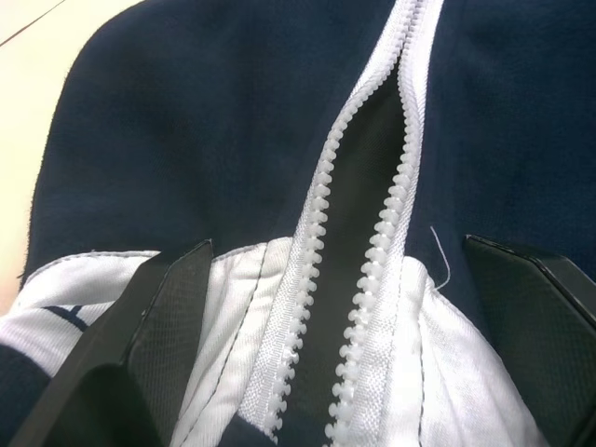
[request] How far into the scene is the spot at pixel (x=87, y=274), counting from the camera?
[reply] 84 mm.
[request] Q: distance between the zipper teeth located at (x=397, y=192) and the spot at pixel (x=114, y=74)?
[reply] 81 mm.
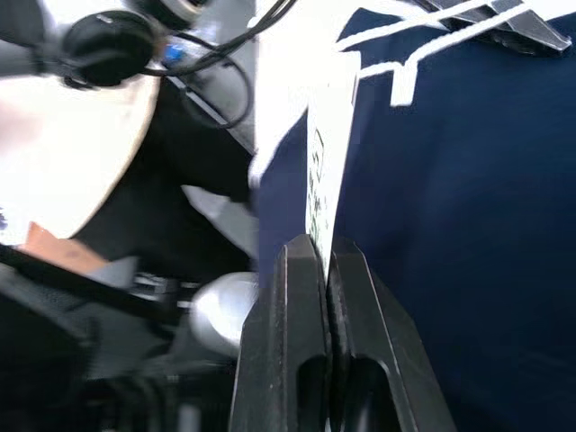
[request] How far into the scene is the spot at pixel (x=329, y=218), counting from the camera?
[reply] 71 mm.
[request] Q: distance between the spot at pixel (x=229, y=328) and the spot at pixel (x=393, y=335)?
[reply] 321 mm.
